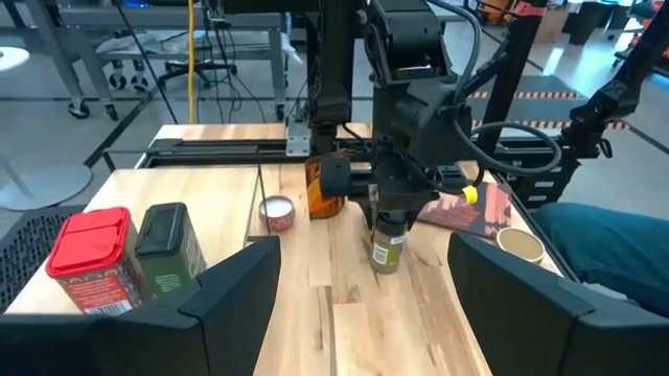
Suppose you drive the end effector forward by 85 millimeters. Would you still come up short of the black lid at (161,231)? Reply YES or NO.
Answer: YES
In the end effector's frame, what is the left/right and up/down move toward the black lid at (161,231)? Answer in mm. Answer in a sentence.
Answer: To line the gripper up with the black lid at (161,231) in its own frame, it should move 149 millimeters to the left and 64 millimeters down.
